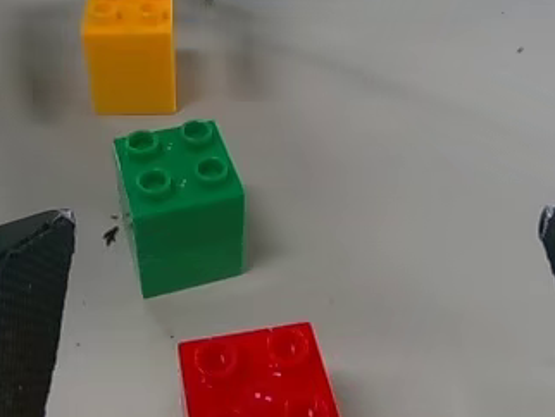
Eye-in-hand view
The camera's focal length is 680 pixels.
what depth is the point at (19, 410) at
7.8 centimetres
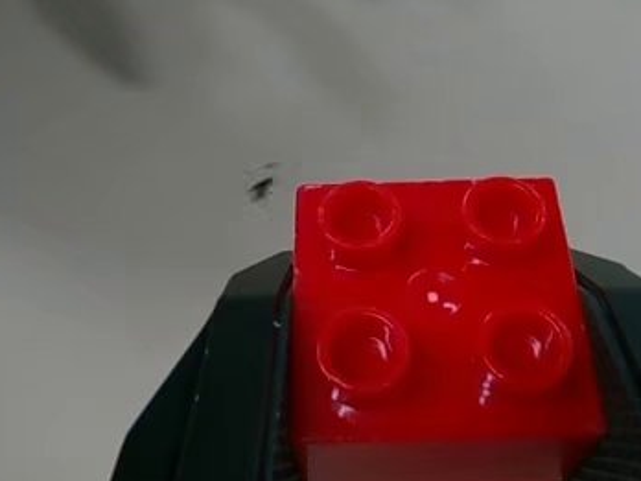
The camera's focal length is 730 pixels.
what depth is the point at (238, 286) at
8.1 centimetres
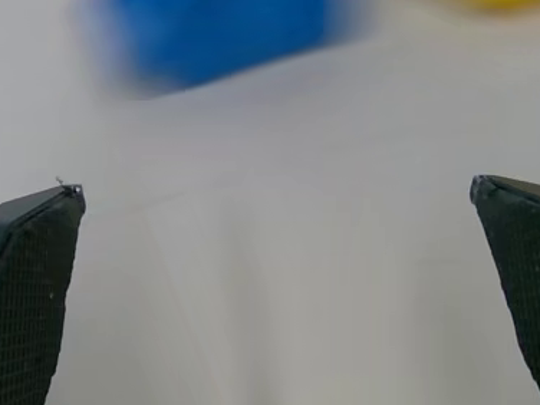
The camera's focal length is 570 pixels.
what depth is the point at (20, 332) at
7.2 centimetres
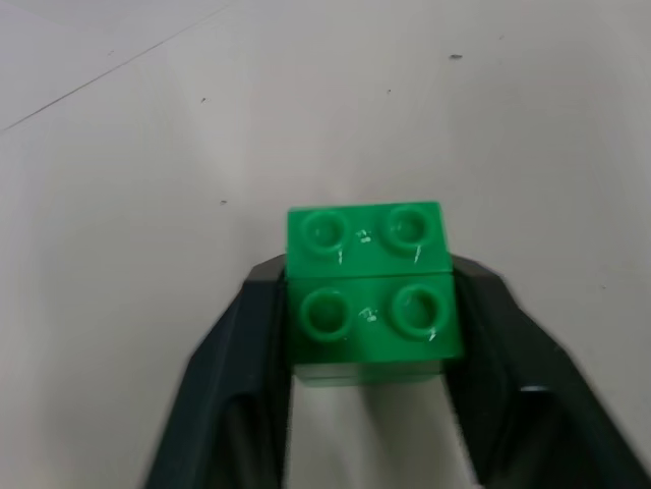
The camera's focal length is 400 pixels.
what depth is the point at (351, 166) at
13.6 centimetres
